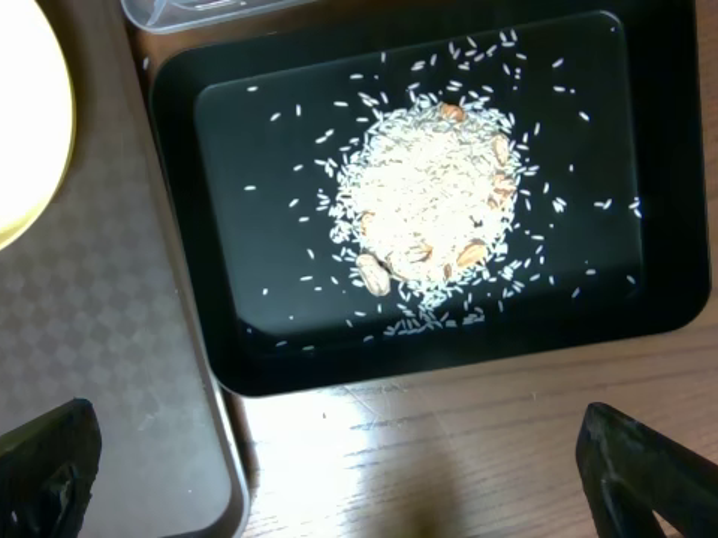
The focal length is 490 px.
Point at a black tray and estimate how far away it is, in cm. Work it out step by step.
Position in the image: (630, 150)
Edges: (179, 226), (700, 146)
Size in the image = sqrt((700 - 179)**2 + (226 - 146)**2) = 527 px
True size ~ 27.9 cm
Depth = focal length * true size / size in the image = 490 * 27.9 / 527 = 25.9 cm
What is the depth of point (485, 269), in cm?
29.2
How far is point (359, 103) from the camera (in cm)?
27.8
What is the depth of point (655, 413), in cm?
30.8
